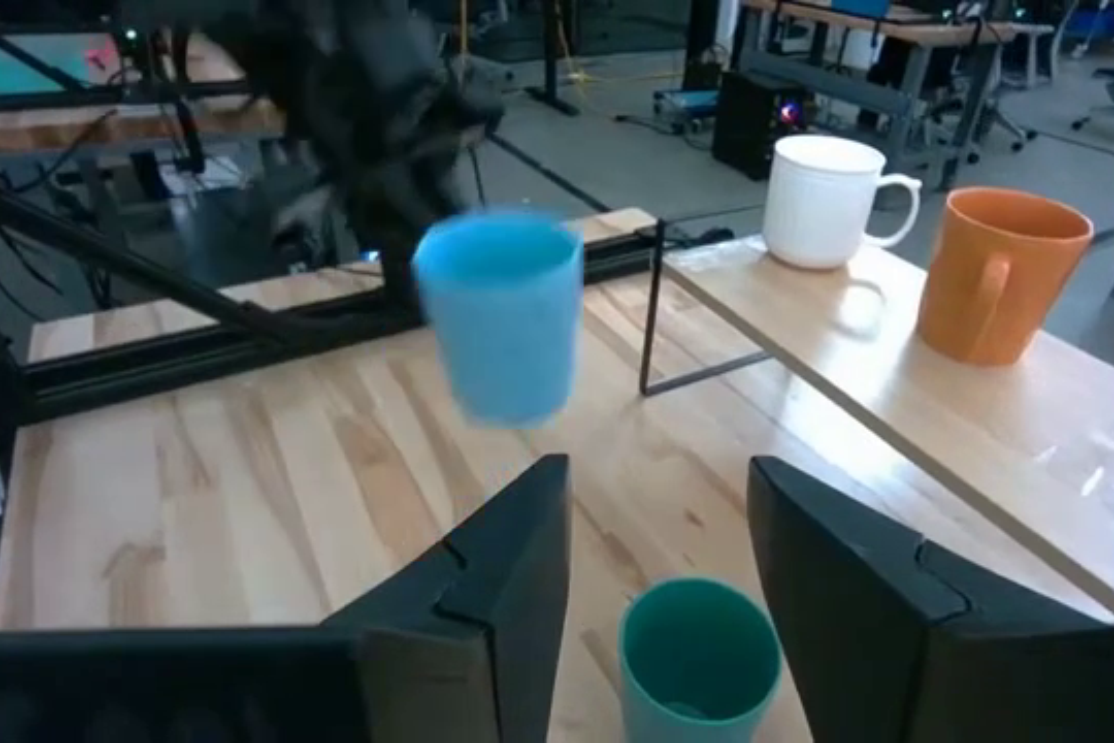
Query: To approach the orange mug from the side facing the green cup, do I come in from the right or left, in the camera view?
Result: Left
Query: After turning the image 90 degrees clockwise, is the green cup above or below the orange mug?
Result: Above
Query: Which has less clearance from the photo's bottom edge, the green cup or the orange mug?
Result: The green cup
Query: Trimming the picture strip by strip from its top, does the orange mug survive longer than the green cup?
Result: No
